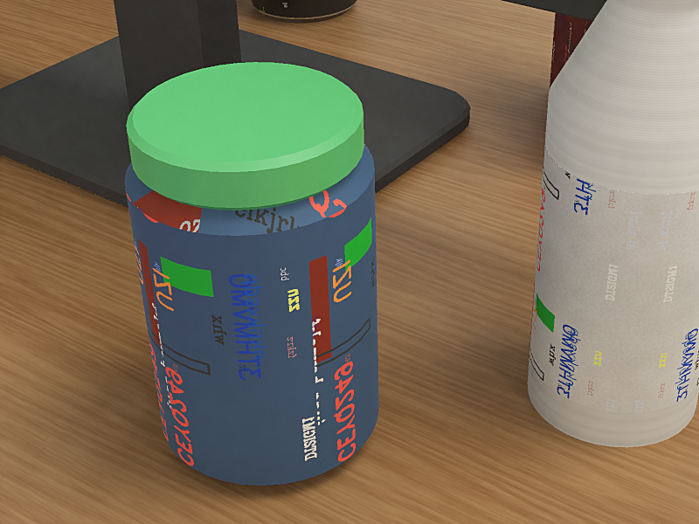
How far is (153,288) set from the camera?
34.0 centimetres

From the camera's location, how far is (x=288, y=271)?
12.70 inches

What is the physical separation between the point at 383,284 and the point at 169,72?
0.158 meters

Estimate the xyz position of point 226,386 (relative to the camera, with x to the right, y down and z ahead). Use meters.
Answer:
(-0.036, 0.037, 0.344)

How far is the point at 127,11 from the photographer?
1.777 feet

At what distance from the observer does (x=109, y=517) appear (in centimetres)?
36.4

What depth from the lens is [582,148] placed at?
0.333m

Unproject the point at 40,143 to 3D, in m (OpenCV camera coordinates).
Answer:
(-0.148, -0.057, 0.555)

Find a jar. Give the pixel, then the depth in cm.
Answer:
(257, 268), 32.0 cm

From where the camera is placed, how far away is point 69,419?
1.323 feet

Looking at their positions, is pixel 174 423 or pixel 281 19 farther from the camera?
pixel 281 19

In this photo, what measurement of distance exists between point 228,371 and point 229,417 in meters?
0.018

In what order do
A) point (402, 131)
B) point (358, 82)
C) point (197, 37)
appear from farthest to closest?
point (358, 82), point (402, 131), point (197, 37)

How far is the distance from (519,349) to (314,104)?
0.143 metres

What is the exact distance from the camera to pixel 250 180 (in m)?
0.308

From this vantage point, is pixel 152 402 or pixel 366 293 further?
pixel 152 402

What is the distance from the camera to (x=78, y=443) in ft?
1.289

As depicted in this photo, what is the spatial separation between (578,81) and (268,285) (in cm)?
10.6
